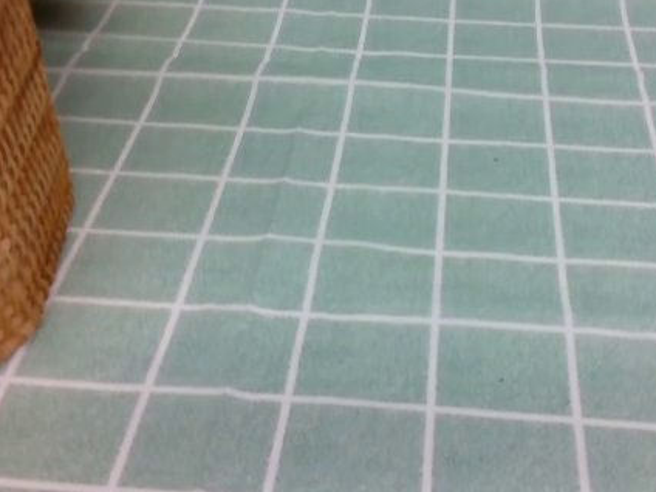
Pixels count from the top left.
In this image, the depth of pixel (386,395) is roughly 34 centimetres.
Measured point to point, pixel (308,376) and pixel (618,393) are 11 centimetres apart.
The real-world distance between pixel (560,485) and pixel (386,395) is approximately 7 centimetres.
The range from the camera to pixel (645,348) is 36 centimetres.
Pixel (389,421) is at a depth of 33 centimetres.
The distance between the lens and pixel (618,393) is 34 centimetres.
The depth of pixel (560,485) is 31 centimetres.
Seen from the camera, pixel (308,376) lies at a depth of 35 centimetres.
